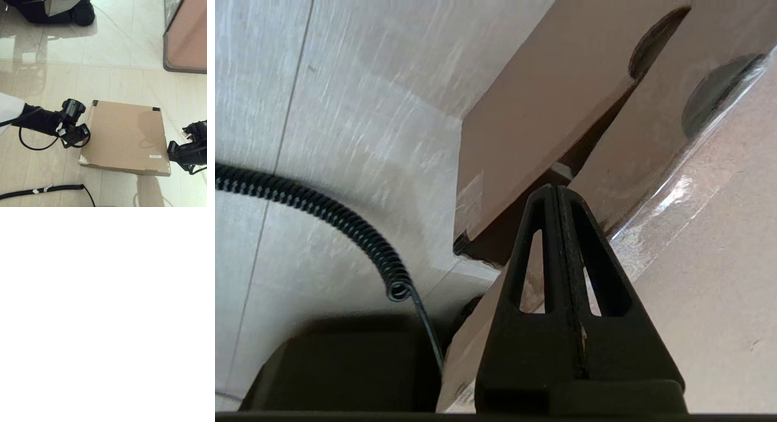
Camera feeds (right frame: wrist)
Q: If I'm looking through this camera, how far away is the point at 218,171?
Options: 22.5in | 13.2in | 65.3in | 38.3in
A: 13.2in
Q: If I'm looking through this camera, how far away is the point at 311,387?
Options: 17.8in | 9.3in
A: 17.8in
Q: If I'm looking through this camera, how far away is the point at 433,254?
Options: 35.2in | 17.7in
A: 17.7in
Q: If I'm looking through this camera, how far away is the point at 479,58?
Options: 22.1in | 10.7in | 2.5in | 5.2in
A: 10.7in
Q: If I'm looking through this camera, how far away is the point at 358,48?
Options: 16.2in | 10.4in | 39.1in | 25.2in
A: 10.4in
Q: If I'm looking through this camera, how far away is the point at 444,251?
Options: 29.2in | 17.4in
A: 17.4in
